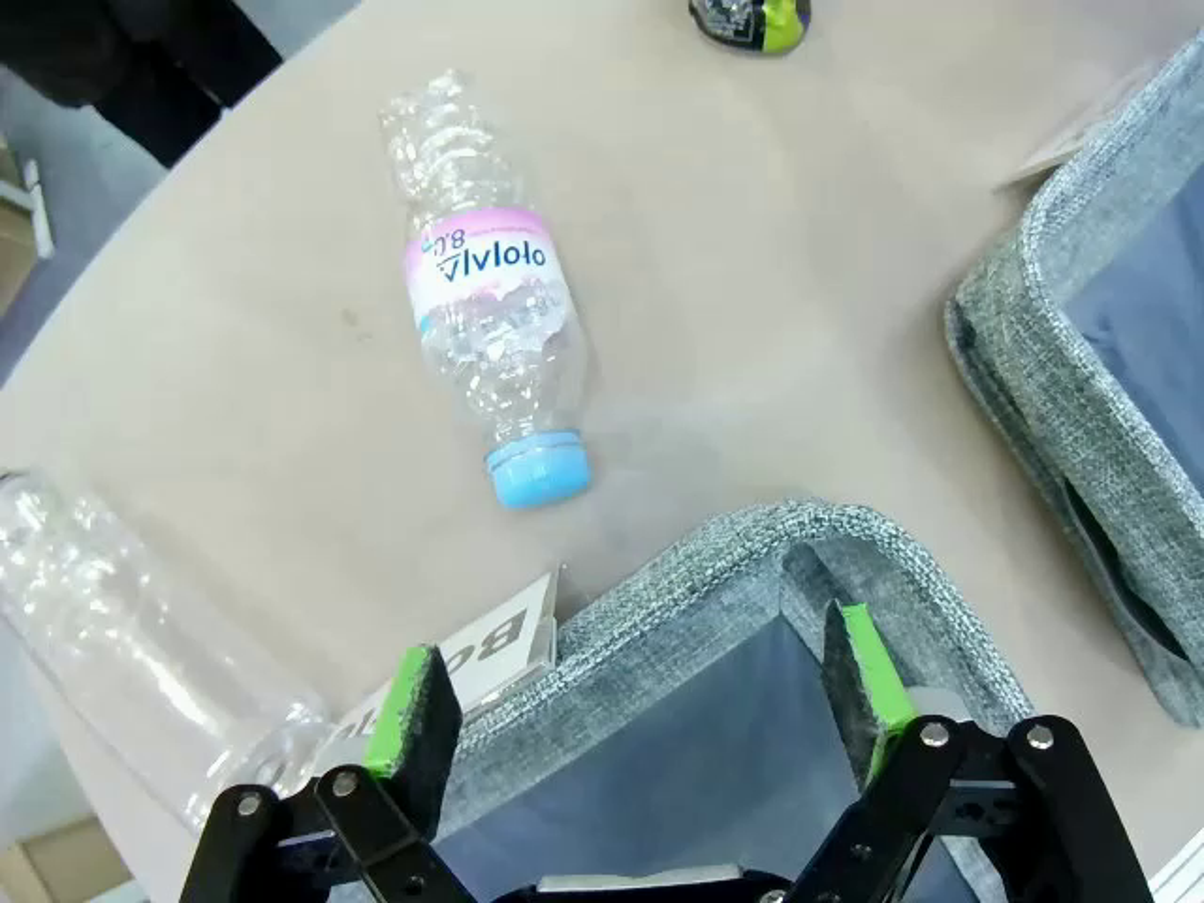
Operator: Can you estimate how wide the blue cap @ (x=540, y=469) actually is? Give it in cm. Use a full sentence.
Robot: Side to side, the width of the blue cap @ (x=540, y=469) is about 2.2cm.
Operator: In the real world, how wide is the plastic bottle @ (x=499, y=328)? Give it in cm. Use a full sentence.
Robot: From the image, the width of the plastic bottle @ (x=499, y=328) is estimated at 5.3cm.
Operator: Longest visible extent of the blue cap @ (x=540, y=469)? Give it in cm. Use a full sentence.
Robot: The longest visible dimension of the blue cap @ (x=540, y=469) is 3.2cm.
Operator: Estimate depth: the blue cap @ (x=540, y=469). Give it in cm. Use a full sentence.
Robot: The z-distance from the camera to the blue cap @ (x=540, y=469) is 21.9cm.
